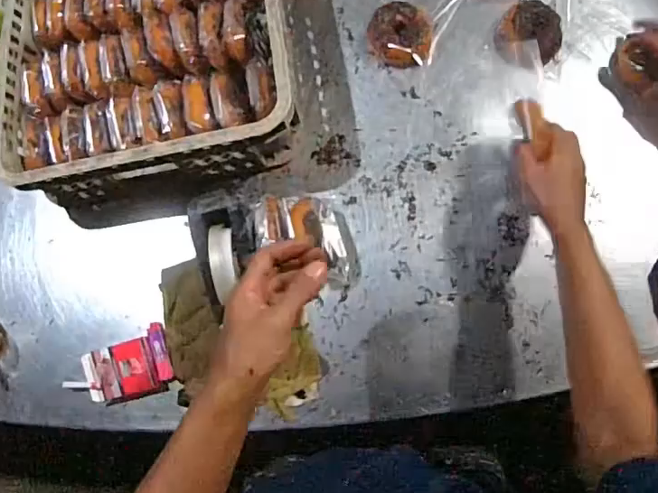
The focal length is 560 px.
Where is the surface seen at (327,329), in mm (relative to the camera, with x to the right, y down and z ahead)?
(-1, 103, 686)

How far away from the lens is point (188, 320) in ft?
2.278

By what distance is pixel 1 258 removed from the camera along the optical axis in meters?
0.737

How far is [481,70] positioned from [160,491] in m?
0.639

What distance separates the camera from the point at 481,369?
656mm

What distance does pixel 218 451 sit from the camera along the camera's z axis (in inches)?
16.67

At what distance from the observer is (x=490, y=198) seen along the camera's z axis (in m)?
0.698

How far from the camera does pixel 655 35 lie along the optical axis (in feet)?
2.031

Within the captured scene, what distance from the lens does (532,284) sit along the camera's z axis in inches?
26.53

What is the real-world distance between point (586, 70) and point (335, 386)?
1.794ft

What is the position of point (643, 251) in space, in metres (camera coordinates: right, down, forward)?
(0.418, 0.019, 0.655)

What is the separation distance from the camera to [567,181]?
54.9 cm

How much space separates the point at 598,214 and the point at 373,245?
0.997 feet

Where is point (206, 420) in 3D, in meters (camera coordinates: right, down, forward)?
(-0.093, 0.140, 0.419)

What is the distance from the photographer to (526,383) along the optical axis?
656 mm
